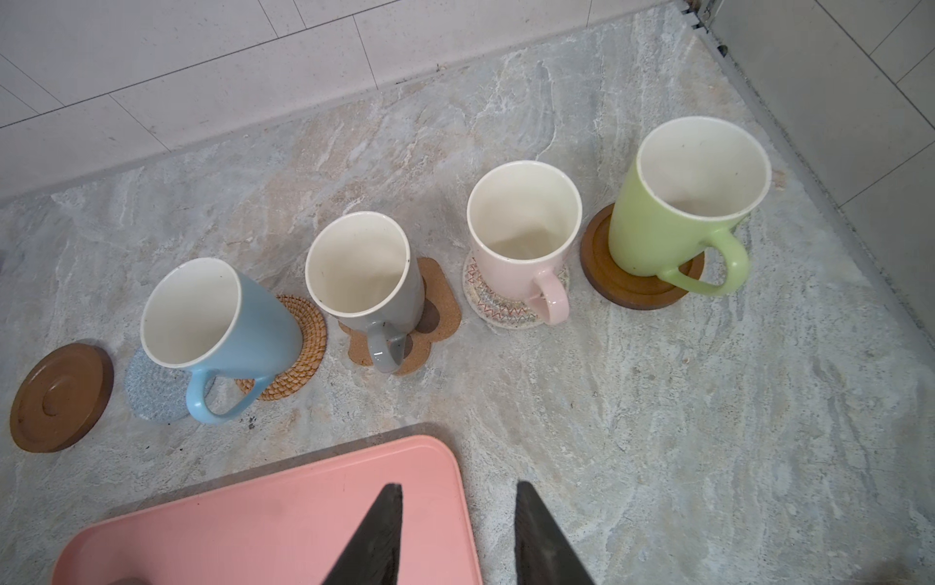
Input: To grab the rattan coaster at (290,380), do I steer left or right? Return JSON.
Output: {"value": "left"}
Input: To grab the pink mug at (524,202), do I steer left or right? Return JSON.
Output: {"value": "right"}
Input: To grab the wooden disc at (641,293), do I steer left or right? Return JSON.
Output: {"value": "right"}
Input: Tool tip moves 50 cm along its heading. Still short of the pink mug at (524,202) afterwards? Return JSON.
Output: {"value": false}
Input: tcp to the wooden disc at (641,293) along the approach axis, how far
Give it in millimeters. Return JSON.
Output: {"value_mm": 220}
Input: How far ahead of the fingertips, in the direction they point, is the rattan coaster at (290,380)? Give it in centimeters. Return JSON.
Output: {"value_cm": 20.6}
